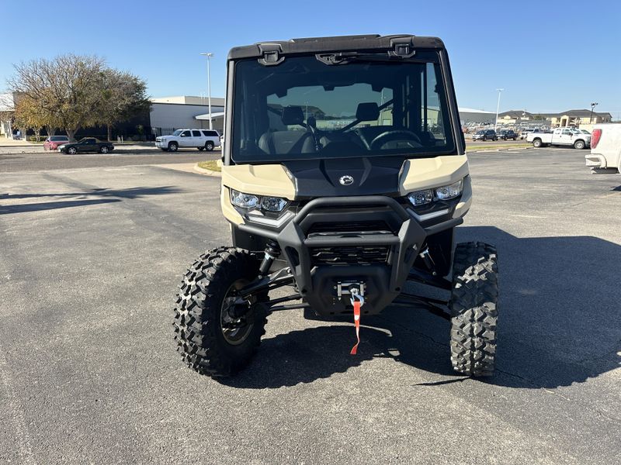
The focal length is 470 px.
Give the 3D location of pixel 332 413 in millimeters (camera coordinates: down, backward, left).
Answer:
(1207, -3154, -147)

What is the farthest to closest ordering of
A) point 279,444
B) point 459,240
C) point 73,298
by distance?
point 459,240 > point 73,298 > point 279,444

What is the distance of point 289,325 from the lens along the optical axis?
4621mm

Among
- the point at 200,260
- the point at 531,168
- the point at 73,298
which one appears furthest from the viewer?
the point at 531,168

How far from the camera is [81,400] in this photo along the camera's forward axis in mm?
3334

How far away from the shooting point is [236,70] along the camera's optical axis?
3811 millimetres

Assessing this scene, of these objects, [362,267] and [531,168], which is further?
[531,168]

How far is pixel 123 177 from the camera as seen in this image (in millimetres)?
19797

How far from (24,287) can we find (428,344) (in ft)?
16.2

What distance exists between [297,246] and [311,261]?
6.9 inches

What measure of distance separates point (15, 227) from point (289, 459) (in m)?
9.12

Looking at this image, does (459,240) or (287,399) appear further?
(459,240)

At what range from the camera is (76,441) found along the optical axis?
9.46 ft

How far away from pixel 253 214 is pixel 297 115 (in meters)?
1.08

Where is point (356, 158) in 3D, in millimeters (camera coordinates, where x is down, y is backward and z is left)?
(-554, -3539, -345)

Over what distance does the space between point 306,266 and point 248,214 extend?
601 millimetres

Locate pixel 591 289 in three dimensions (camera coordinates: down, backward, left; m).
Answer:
(0.66, -5.48, -3.26)

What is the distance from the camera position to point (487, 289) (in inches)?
131

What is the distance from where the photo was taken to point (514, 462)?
2.66 metres

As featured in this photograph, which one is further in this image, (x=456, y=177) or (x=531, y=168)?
(x=531, y=168)

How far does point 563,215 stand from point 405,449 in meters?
8.75

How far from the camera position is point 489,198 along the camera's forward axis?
41.6 ft

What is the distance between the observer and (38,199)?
13406 mm
